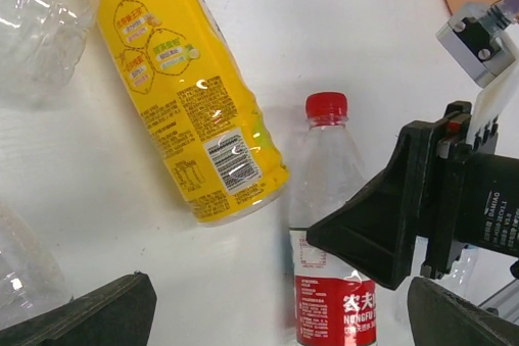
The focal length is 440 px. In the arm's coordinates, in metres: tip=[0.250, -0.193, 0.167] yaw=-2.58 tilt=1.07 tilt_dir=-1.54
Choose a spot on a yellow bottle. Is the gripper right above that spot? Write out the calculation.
Yellow bottle: at (195, 102)
Where the gripper would land: (108, 254)
Error right in the image ≈ 0.024 m
Error up in the image ≈ 0.084 m
Image right, in the arm's axes = (cos(yaw), sin(yaw)) = (cos(-2.58), sin(-2.58)) = (-0.846, -0.533)
Image up, in the arm's axes = (-sin(yaw), cos(yaw)) = (0.533, -0.846)
Move = error right × image right + error up × image up = 0.024 × (-0.846, -0.533) + 0.084 × (0.533, -0.846) = (0.024, -0.084) m
Goal = tip + move = (0.250, -0.193) + (0.024, -0.084) = (0.274, -0.277) m
Length of the move = √(0.024² + (-0.084)²) = 0.087 m
Lined up (within 0.02 m)? 0.087 ≥ 0.02, so no
